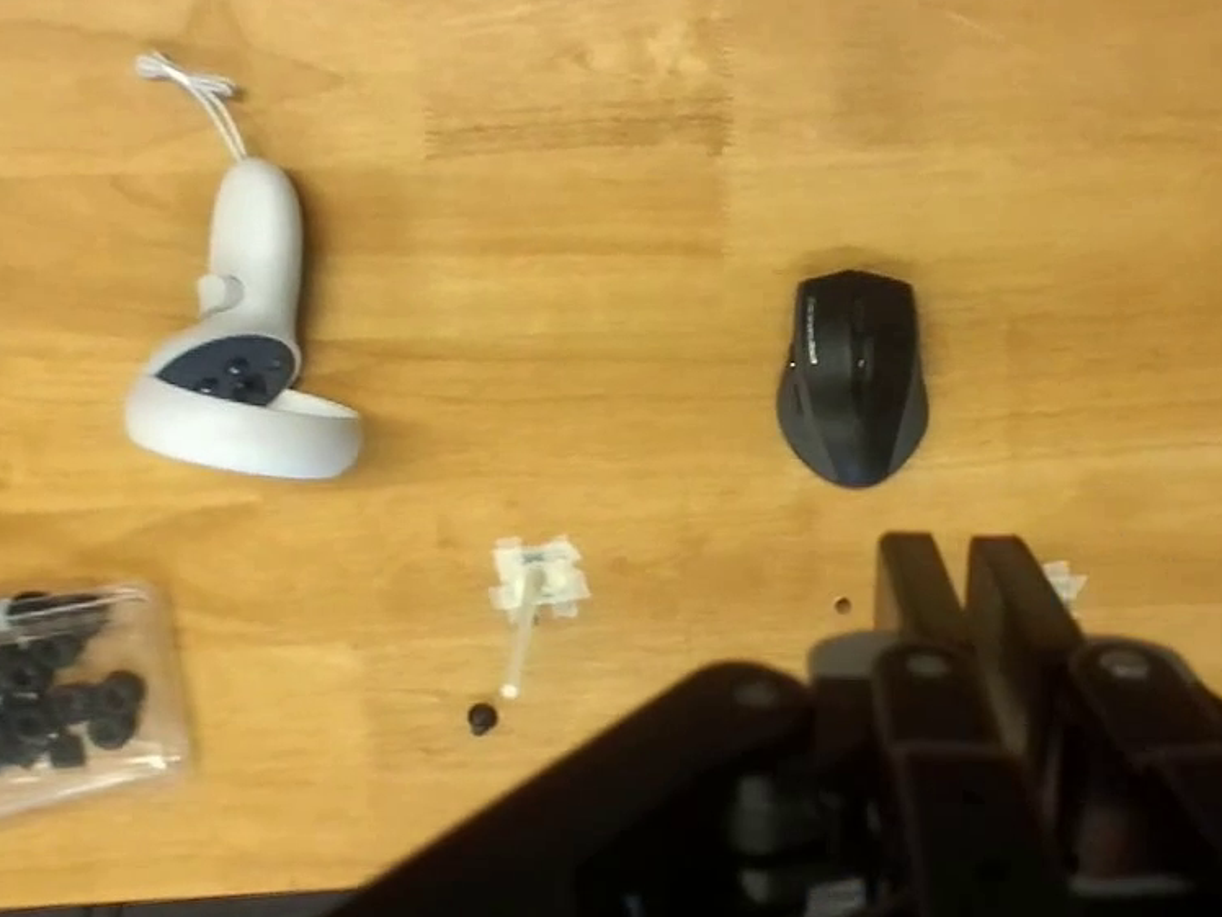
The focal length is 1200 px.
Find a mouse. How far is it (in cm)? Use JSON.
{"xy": [855, 380], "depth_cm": 55.0}
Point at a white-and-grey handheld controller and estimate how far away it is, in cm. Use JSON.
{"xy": [242, 329], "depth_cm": 51.7}
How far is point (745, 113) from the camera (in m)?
0.538
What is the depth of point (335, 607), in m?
0.601
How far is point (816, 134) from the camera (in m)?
0.543
